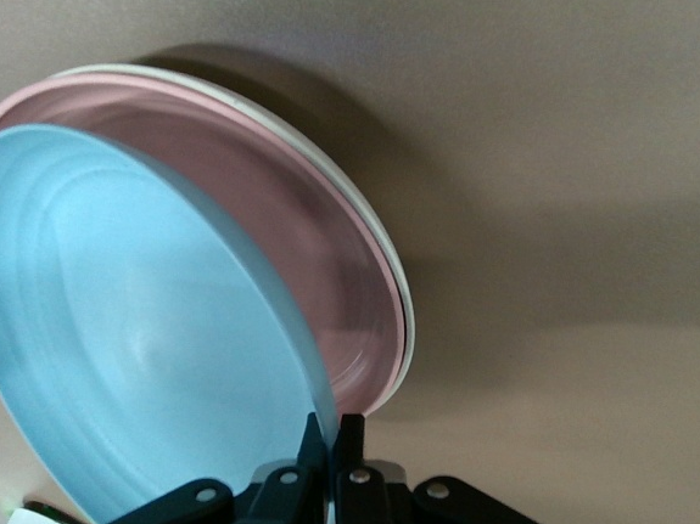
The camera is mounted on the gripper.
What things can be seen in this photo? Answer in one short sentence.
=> A blue plate, a pink plate, a white plate, black gripper fingers and a small white and dark object at the lower left edge.
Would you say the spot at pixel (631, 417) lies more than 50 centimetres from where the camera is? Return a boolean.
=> False
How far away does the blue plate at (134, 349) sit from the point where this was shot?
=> 19.8 centimetres.
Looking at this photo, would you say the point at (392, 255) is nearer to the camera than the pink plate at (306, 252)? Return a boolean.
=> True
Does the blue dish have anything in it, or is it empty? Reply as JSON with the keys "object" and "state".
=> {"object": "blue dish", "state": "empty"}
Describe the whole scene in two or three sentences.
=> A black gripper reaches in from the bottom of the view and has its fingers at the rim of a light blue dish. Behind it, a pink dish sits in a white one on a plain beige surface. Soft shadows fall across the surface to the right.
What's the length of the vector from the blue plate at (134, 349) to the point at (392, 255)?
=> 12.0 centimetres.
